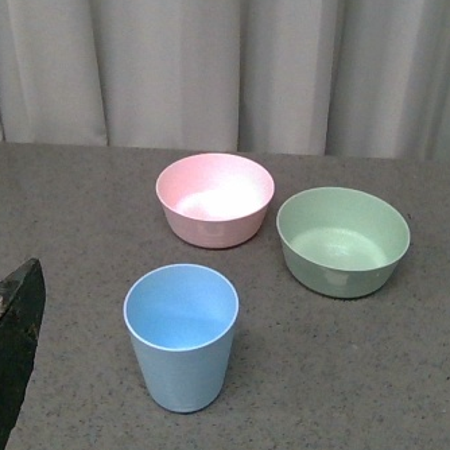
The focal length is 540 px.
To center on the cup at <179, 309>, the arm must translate left.
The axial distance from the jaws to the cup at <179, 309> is 0.220 metres.
